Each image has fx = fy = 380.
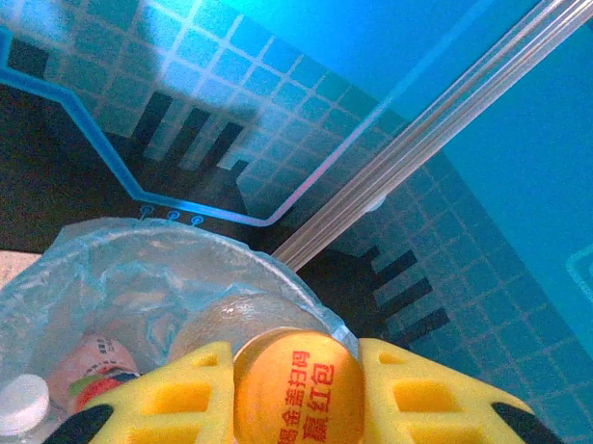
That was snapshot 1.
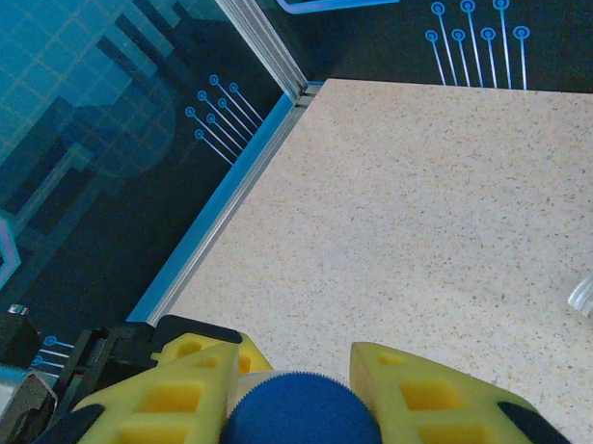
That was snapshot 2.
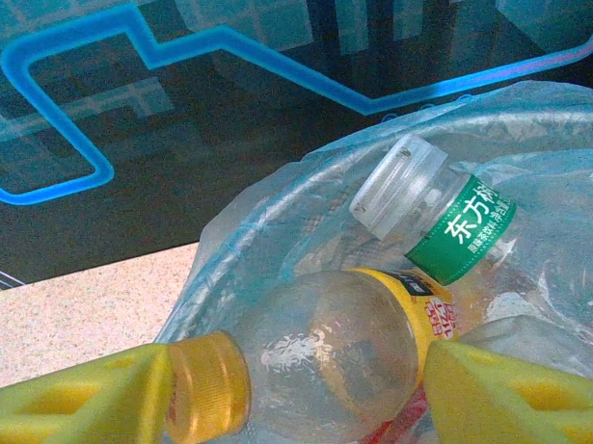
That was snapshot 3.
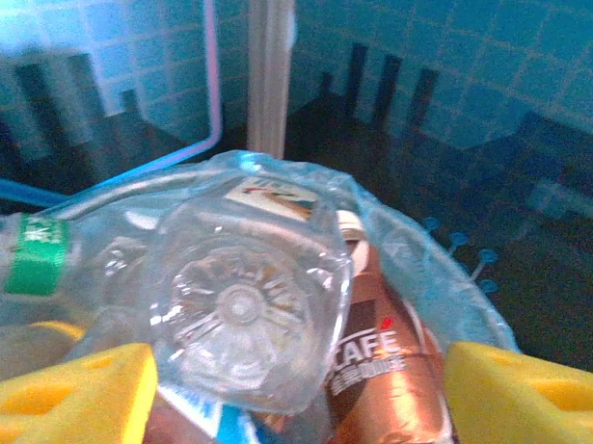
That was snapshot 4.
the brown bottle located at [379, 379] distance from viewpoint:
151 millimeters
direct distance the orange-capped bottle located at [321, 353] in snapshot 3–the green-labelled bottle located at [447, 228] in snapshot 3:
61 millimeters
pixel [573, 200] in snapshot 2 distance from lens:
390 millimeters
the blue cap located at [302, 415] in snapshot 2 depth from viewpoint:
65 millimeters
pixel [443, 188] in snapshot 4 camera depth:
434 millimeters
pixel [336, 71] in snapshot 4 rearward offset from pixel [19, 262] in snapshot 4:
303 millimeters
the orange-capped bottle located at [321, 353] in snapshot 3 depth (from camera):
113 millimeters
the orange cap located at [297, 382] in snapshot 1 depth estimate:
75 millimeters
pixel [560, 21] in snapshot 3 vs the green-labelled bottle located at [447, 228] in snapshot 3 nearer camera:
The green-labelled bottle located at [447, 228] in snapshot 3
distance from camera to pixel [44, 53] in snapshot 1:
312 millimeters
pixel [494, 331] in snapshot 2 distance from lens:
369 millimeters
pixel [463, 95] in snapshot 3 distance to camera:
363 millimeters
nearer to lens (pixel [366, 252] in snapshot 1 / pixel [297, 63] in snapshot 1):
Pixel [297, 63] in snapshot 1
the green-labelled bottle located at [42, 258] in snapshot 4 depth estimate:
157 millimeters
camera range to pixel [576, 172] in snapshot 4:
335 millimeters
